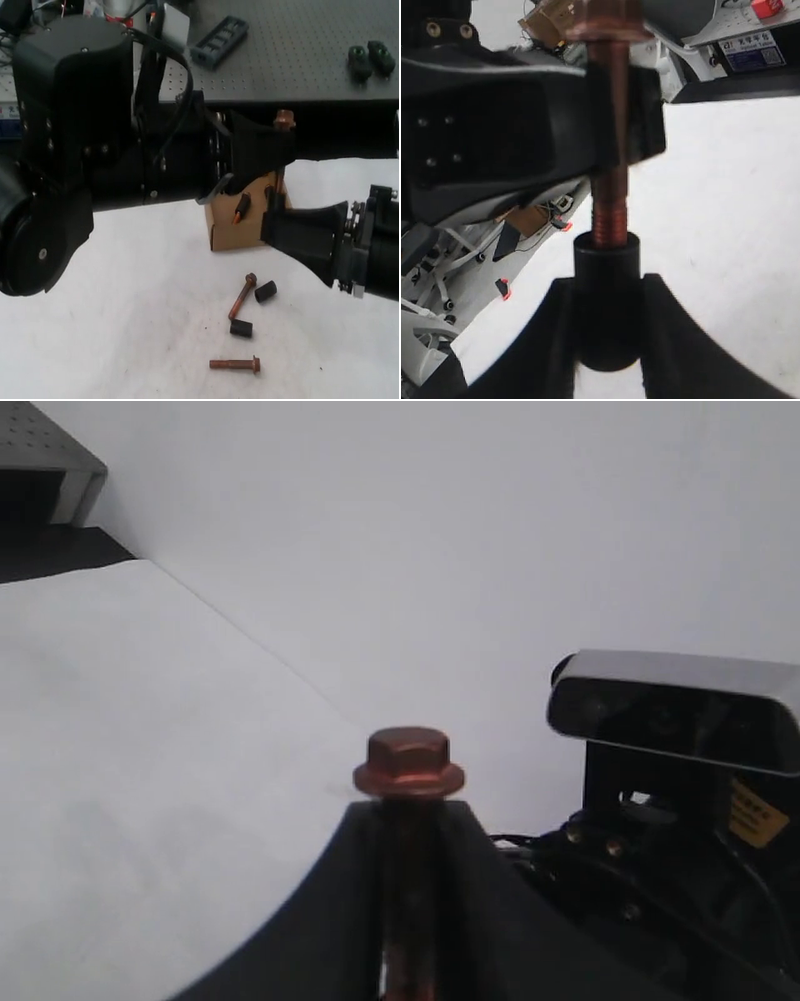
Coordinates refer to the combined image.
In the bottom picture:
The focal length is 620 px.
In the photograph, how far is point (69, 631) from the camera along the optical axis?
0.557 m

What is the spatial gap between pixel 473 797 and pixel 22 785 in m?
0.441

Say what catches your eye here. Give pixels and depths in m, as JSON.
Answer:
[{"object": "copper bolt", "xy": [409, 764], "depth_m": 0.108}]

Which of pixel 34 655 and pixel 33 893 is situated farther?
pixel 34 655

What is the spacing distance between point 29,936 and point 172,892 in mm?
91

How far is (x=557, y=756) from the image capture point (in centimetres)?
65.2

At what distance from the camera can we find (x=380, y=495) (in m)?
0.622

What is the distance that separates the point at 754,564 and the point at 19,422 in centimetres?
74.2

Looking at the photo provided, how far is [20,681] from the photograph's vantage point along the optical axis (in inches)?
19.05

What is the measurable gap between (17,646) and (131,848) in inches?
8.07

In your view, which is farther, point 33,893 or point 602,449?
point 602,449

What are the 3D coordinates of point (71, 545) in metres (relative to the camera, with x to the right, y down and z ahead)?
(-0.354, -0.139, 0.670)

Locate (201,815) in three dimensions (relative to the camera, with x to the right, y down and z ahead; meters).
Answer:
(-0.158, 0.112, 0.493)

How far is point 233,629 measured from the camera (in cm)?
72.9

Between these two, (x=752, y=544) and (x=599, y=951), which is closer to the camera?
(x=599, y=951)

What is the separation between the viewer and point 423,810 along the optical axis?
4.15 inches

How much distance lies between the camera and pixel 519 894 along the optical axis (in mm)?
83

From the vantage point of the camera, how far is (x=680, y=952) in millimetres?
171
